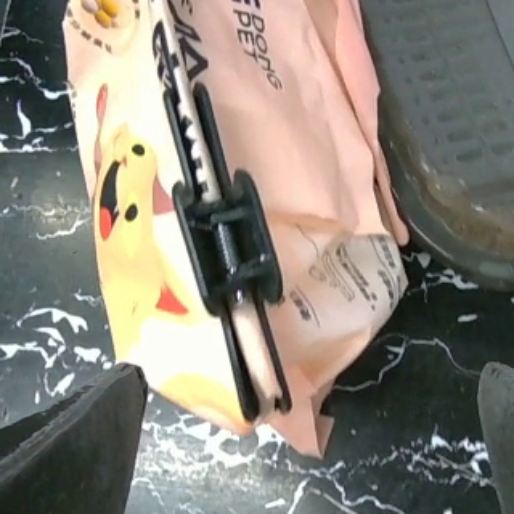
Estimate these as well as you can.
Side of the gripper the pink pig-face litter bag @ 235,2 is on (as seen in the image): left
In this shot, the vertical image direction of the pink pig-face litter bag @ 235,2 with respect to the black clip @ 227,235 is up.
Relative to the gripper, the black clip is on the left.
